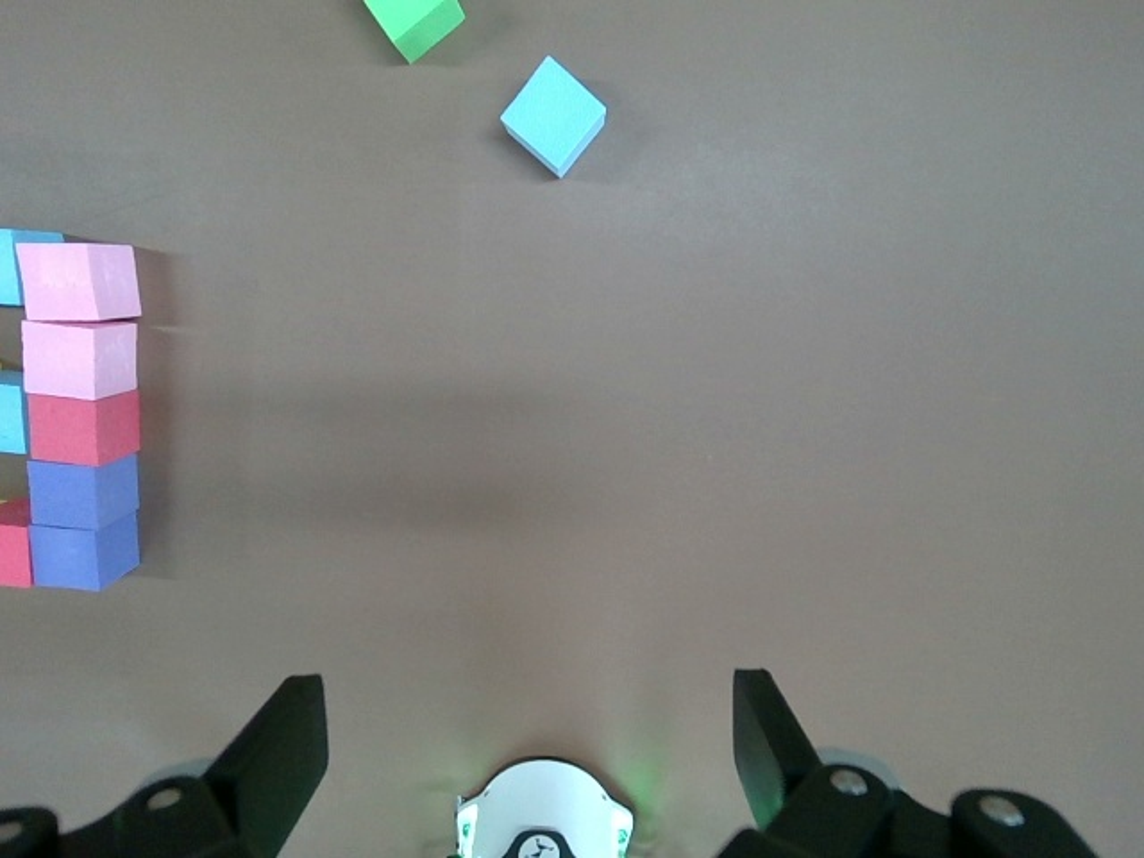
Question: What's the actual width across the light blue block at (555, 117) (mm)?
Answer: 65

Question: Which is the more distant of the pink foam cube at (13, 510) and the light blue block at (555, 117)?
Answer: pink foam cube

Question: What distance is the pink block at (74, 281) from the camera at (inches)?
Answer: 22.3

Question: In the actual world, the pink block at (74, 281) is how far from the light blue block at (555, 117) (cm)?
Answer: 41.7

